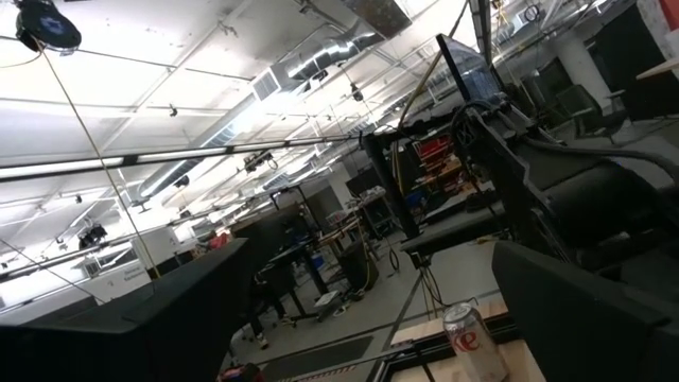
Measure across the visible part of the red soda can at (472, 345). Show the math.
Real size ≈ 6.0 cm
Edge pixels: (456, 354), (489, 336)
Size in the image = √((489 − 456)² + (354 − 336)²) = 38 px
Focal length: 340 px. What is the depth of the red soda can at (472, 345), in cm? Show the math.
Distance from the camera = focal length × real size ÷ size in the image = 340 × 6.0 ÷ 38 = 53.7 cm
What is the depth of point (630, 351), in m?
0.06
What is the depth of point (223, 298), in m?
0.09
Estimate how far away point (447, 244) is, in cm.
110.0
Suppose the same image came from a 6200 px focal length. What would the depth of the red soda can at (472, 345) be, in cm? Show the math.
Distance from the camera = focal length × real size ÷ size in the image = 6200 × 6.0 ÷ 38 = 978.9 cm
